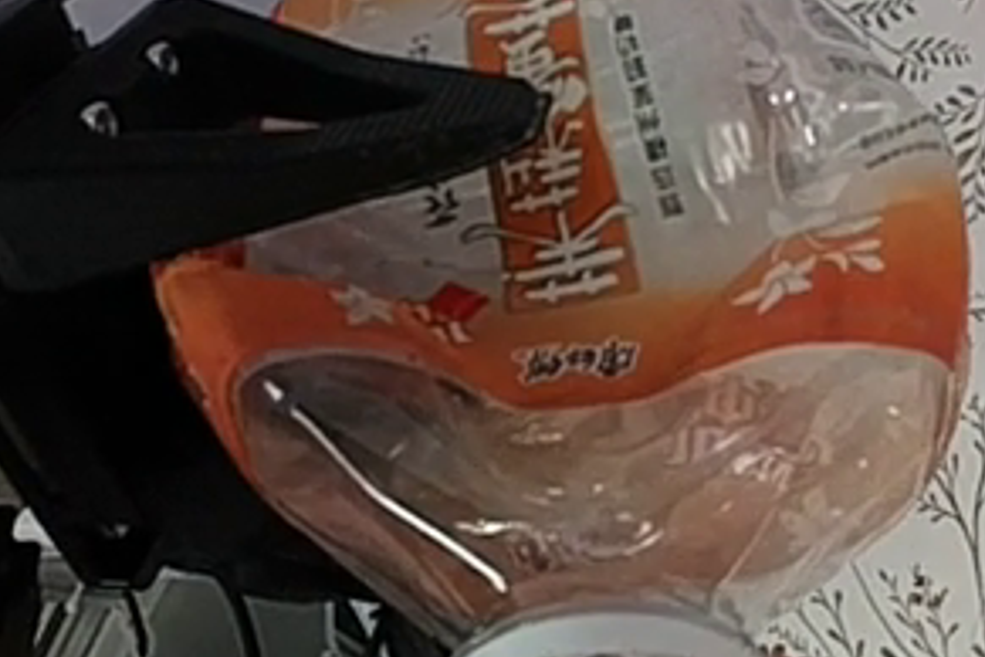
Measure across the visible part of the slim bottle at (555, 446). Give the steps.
Physical size ≈ 8.6 cm
Endpoints: (334, 554), (964, 247)
Apparent size = √((964 - 334)² + (554 - 247)²) = 701 px
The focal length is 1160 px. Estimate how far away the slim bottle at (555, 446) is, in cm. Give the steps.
Depth = focal length × physical size / apparent size = 1160 × 8.6 / 701 = 14.2 cm
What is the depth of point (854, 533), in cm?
13.7
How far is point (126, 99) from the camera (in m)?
0.17
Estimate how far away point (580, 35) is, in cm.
17.6
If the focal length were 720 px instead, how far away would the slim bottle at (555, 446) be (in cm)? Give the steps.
Depth = focal length × physical size / apparent size = 720 × 8.6 / 701 = 8.8 cm
